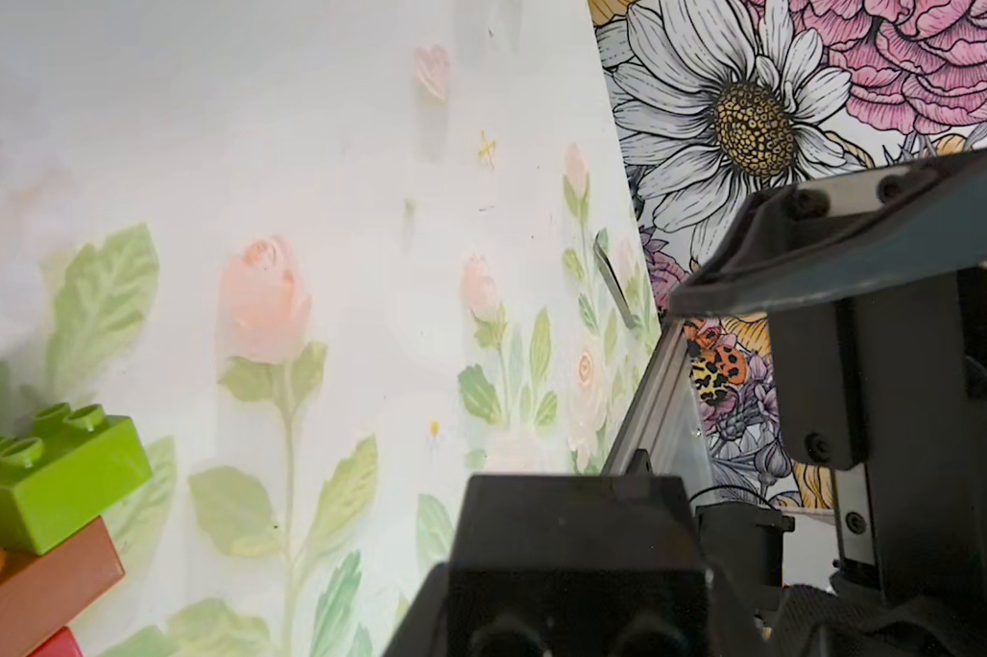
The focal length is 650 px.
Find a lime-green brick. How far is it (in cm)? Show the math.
Location: (40, 482)
Opposite edges: (29, 431), (77, 529)
Size in pixels = sqrt((77 - 29)^2 + (529 - 431)^2) = 109 px
Physical size: about 2.8 cm
Distance = focal length * physical size / size in pixels = 650 * 2.8 / 109 = 16.7 cm
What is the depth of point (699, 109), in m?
0.713
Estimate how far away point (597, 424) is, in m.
0.557
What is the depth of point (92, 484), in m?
0.179
